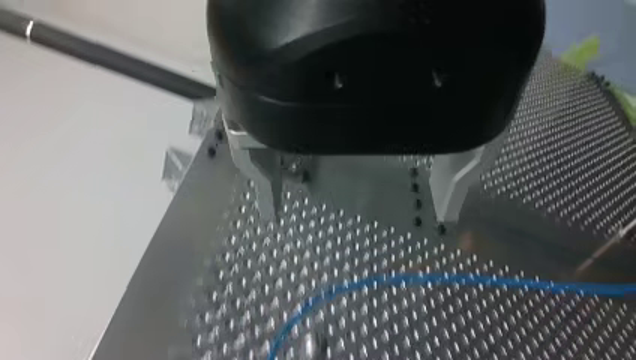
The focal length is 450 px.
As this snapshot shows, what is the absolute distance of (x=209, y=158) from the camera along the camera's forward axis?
479mm

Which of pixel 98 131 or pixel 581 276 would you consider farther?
pixel 581 276

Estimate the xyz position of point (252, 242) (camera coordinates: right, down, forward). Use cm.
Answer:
(-6.5, 4.4, 42.0)

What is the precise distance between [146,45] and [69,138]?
24.8 centimetres

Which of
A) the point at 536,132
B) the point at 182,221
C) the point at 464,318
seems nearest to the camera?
the point at 182,221

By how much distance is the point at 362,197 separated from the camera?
0.519m

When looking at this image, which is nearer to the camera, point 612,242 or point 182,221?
point 182,221

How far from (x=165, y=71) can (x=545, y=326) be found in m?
0.547

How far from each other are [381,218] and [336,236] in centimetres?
6.8

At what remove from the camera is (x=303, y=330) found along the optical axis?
374mm

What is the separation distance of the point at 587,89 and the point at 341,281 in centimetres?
92.7

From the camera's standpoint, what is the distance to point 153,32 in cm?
66.4

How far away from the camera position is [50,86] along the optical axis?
480 mm

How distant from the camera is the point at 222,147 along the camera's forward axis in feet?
1.633

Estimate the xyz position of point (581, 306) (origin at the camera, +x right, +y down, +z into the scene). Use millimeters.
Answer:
(289, 126, 513)

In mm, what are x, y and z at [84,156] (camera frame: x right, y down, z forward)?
(-225, -35, 432)

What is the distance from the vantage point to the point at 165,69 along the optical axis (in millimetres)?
608

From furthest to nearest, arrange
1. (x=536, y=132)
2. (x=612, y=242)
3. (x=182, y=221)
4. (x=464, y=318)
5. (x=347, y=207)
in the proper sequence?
(x=536, y=132)
(x=612, y=242)
(x=347, y=207)
(x=464, y=318)
(x=182, y=221)

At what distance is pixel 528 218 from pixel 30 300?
21.92 inches

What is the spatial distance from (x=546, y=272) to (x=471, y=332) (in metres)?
0.163

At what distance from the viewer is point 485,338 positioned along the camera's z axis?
43.3cm

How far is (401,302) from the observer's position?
0.430 metres
